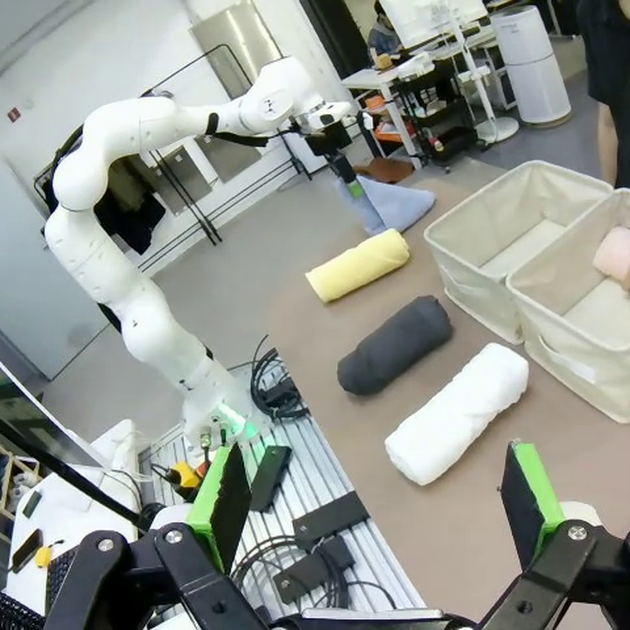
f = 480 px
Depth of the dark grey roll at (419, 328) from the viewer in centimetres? About 76.4 cm
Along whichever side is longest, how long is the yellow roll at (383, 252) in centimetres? About 20.8 cm
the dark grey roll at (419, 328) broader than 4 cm Yes
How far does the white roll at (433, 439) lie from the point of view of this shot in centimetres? About 59.4 cm
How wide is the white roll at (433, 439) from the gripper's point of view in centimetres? About 7.8 cm
